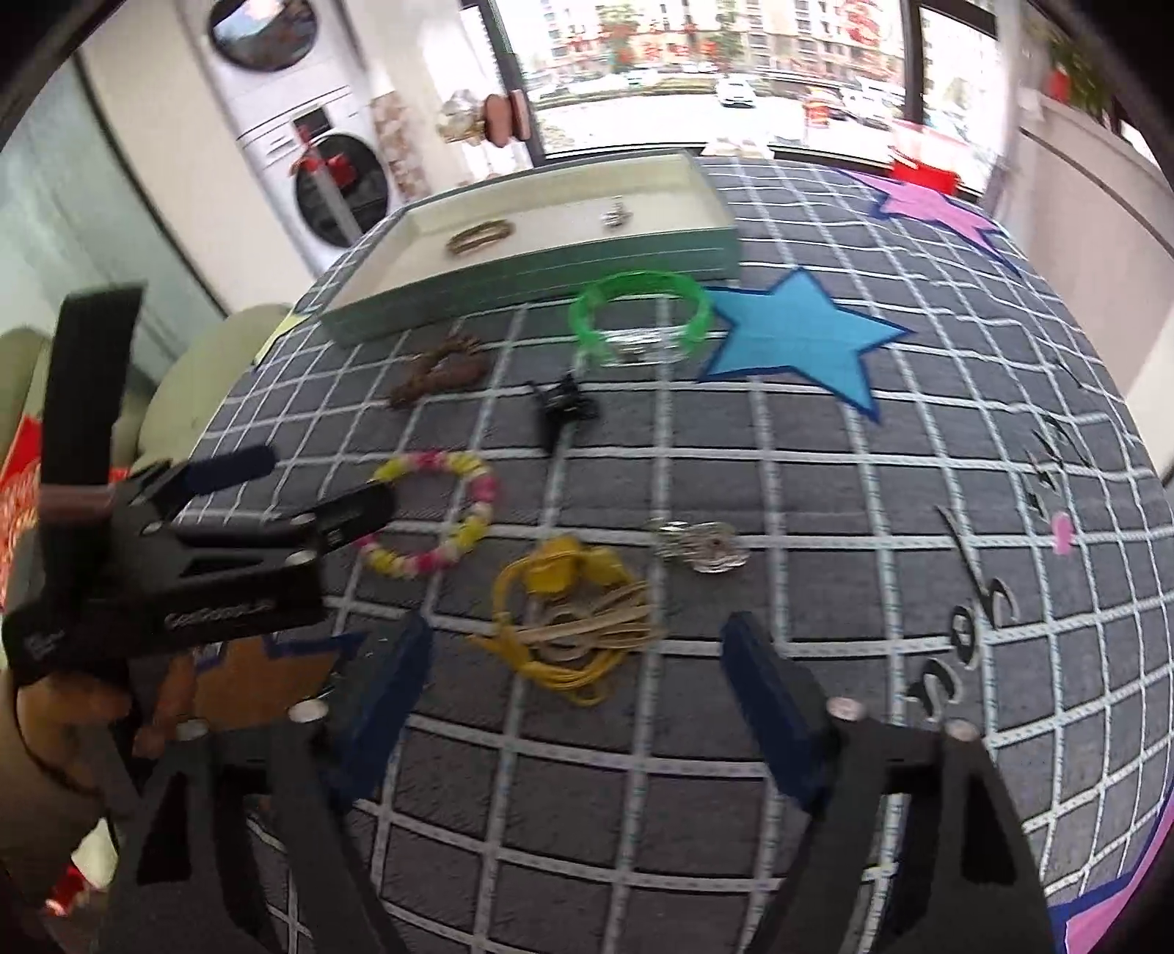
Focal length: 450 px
Q: Give an estimate of the overall length of the silver pendant at (711, 548).
a) 0.033 m
b) 0.072 m
A: a
Q: Give me the range from the camera to the silver pendant at (711, 548).
a) 0.085 m
b) 0.026 m
c) 0.154 m
d) 0.047 m
A: c
